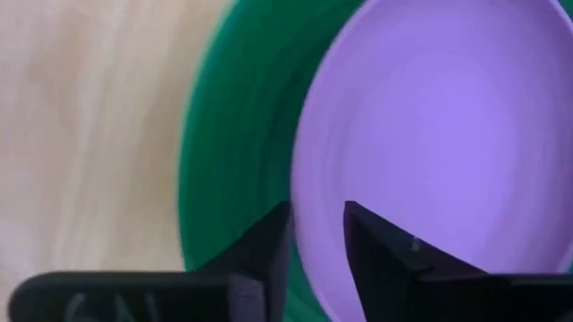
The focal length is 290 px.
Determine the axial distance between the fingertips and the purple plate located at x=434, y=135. Around 6 centimeters to go.
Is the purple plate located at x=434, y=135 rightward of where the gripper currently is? Yes
